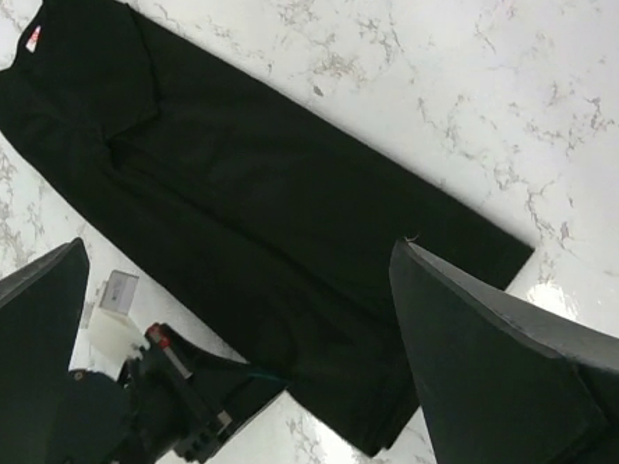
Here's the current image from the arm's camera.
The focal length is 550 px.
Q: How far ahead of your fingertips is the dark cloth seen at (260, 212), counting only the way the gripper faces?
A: 217mm.
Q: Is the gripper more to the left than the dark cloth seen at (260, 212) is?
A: Yes.
